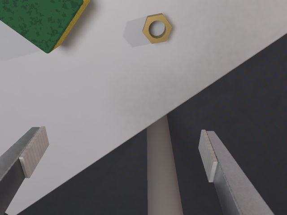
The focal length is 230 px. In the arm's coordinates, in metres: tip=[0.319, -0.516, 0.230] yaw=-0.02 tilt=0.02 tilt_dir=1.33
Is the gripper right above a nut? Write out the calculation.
Nut: at (159, 37)
Spot straight below the gripper: (134, 56)
Error right in the image ~ 0.025 m
Error up in the image ~ 0.023 m
Image right, in the arm's axes = (cos(yaw), sin(yaw)) = (cos(-0.02), sin(-0.02)) = (1.000, -0.020)
Image up, in the arm's axes = (-sin(yaw), cos(yaw)) = (0.020, 1.000)
Move = error right * image right + error up * image up = 0.025 * (1.000, -0.020) + 0.023 * (0.020, 1.000) = (0.025, 0.022) m
Goal = tip + move = (0.319, -0.516) + (0.025, 0.022) = (0.344, -0.494) m
Distance to move = sqrt(0.025**2 + 0.022**2) = 0.033 m
Lined up (within 0.02 m)? 0.033 >= 0.02, so no
